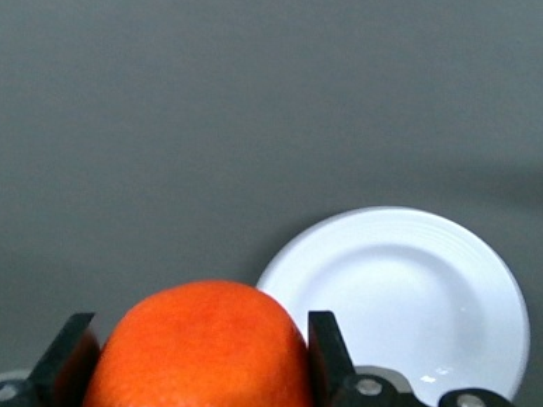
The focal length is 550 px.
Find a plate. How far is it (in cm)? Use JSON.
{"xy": [425, 303], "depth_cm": 44.9}
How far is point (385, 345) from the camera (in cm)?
45.6
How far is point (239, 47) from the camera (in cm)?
44.1
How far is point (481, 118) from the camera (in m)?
0.44
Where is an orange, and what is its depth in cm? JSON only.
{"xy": [198, 397], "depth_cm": 11.8}
